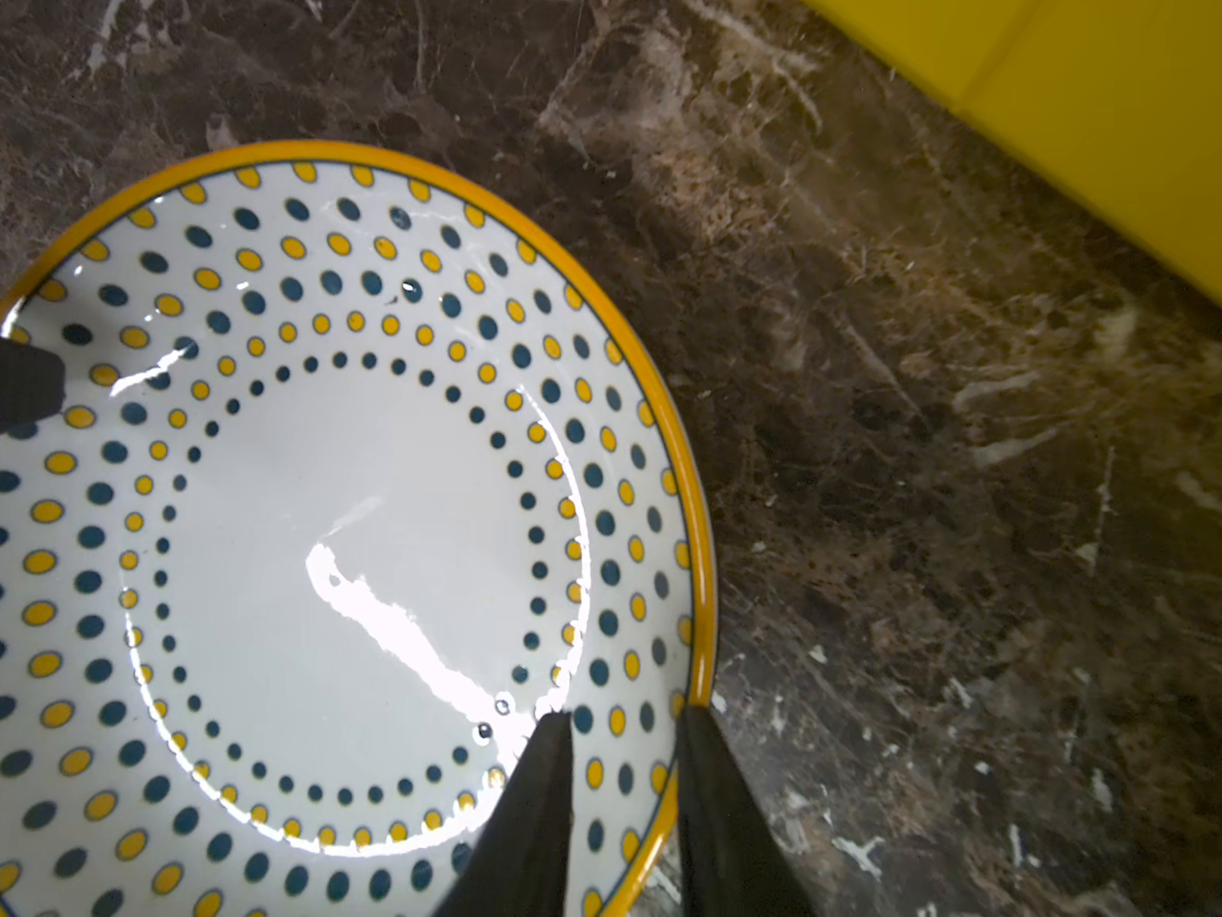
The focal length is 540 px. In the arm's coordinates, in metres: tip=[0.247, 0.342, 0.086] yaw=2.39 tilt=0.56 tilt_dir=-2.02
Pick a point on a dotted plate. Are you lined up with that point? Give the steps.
Dotted plate: at (344, 537)
Where the gripper would land: (648, 660)
Gap right in the image ≈ -0.094 m
Gap up in the image ≈ 0.024 m
Image right, in the arm's axes = (cos(yaw), sin(yaw)) = (cos(2.39), sin(2.39)) = (-0.731, 0.683)
Image up, in the arm's axes = (-sin(yaw), cos(yaw)) = (-0.683, -0.731)
Move = gap right × image right + gap up × image up = -0.094 × (-0.731, 0.683) + 0.024 × (-0.683, -0.731) = (0.052, -0.082) m
New position = tip + move = (0.247, 0.342) + (0.052, -0.082) = (0.299, 0.260) m
Distance to move = √(0.052² + (-0.082)²) = 0.097 m
Lined up (within 0.02 m)? 0.097 ≥ 0.02, so no
